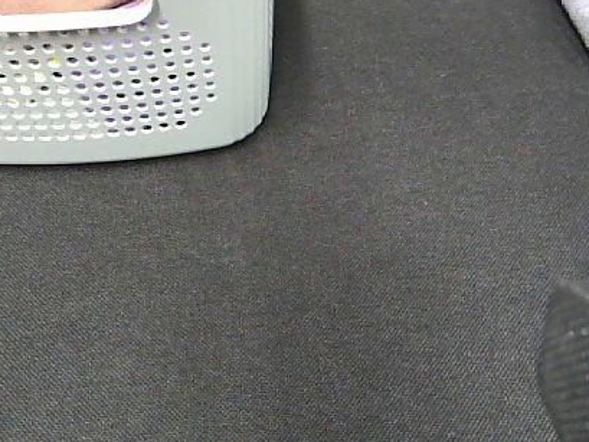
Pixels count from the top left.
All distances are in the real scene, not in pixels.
The Euclidean distance from pixel column 471, row 340 to pixel column 483, row 29 measures 240 mm.
The distance from the grey perforated basket at column 226, row 6 to pixel column 464, row 179 is 180 mm.
Seen from the camera, of pixel column 464, row 179 and the grey perforated basket at column 226, row 6 the further one is pixel column 464, row 179.
Depth-wise, pixel column 72, row 134 exceeds pixel column 490, row 415 by 54 mm.
Pixel column 483, row 29 has a depth from the camera of 505 mm.
Between pixel column 41, row 66 and pixel column 490, row 415, the distance is 282 mm.
Measured point to point, pixel column 72, row 134 and pixel column 22, row 78 are 52 mm apart.
Measured from the camera, pixel column 22, row 78 is 367 mm away.
